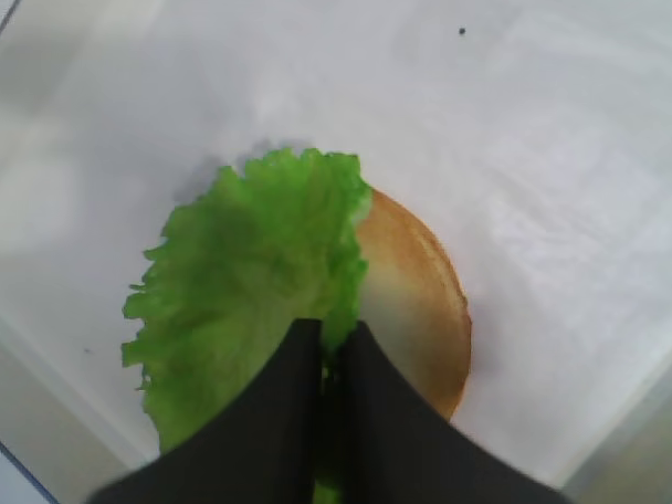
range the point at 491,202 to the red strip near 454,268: No red strip in view
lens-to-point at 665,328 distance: 157 millimeters
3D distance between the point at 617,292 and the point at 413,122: 80 millimeters
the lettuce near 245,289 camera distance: 157 millimeters
